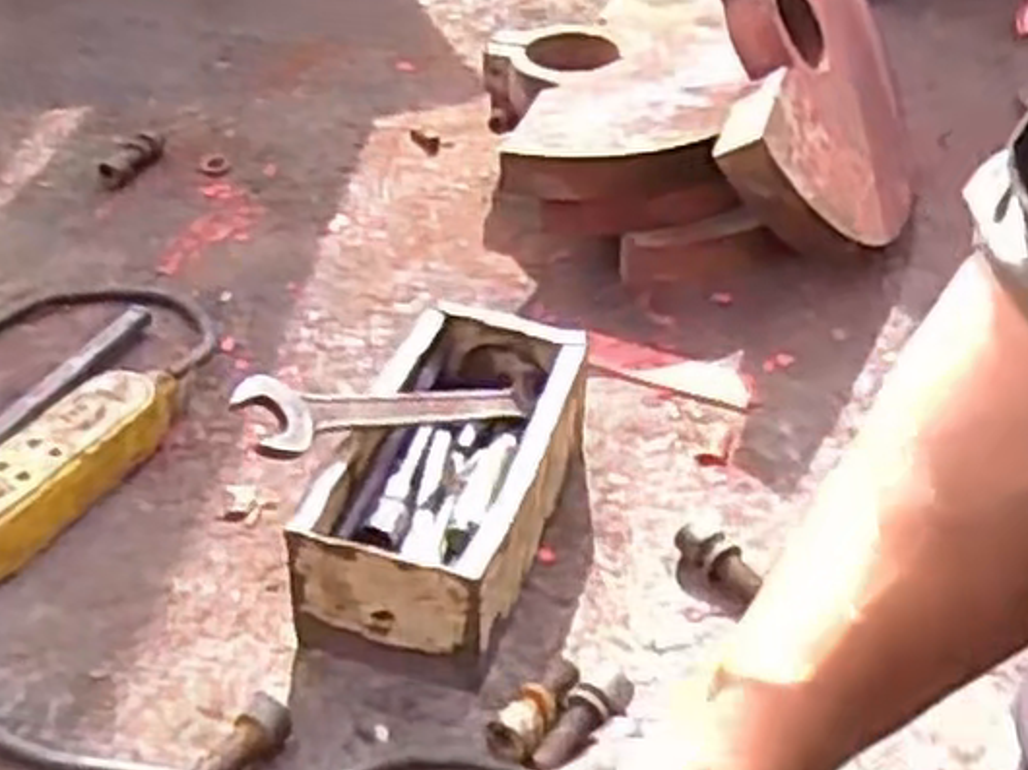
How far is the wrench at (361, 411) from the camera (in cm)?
71.7
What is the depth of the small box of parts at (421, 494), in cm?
73.2
